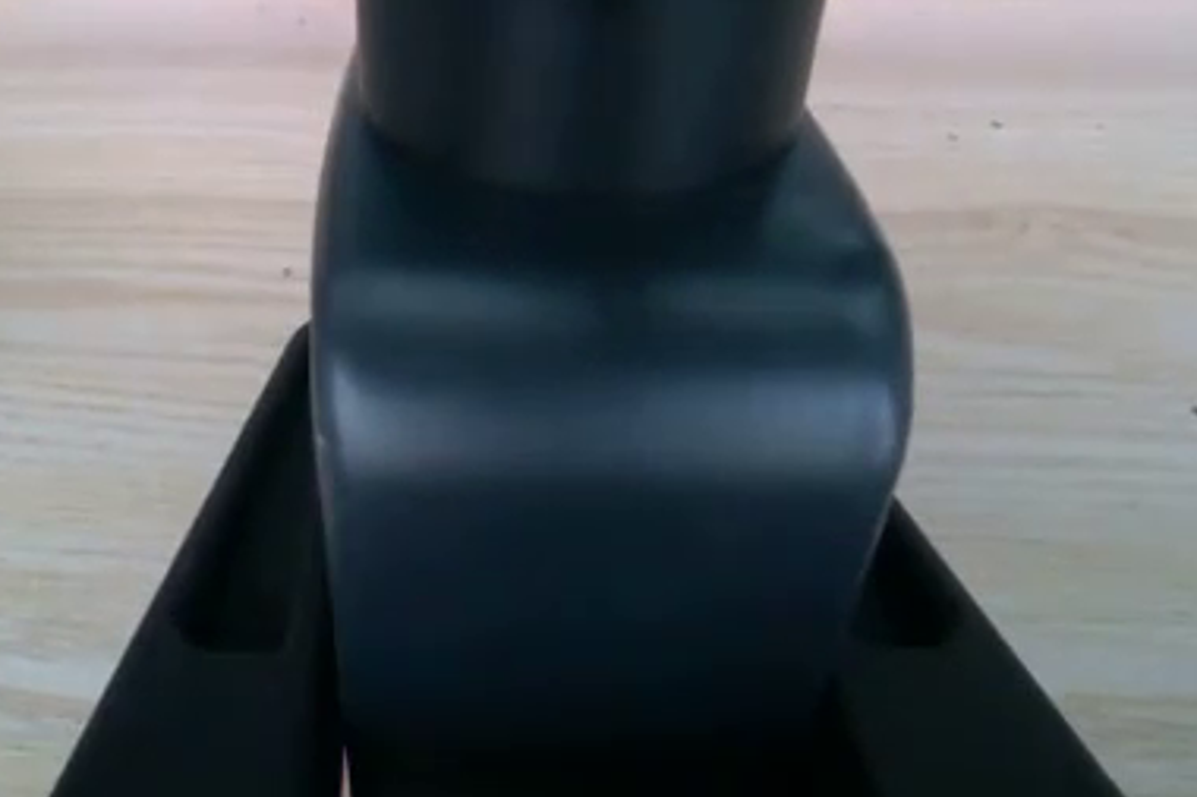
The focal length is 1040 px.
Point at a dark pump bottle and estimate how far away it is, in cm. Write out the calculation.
Pixel: (609, 303)
Edges: (316, 283), (899, 283)
Span in pixels = 899 - 316 = 583 px
Physical span ≈ 3.6 cm
Distance from the camera = focal length · physical span / span in pixels = 1040 · 3.6 / 583 = 6.4 cm
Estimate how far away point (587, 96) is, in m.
0.063
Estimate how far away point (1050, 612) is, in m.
0.164
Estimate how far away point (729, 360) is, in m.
0.061
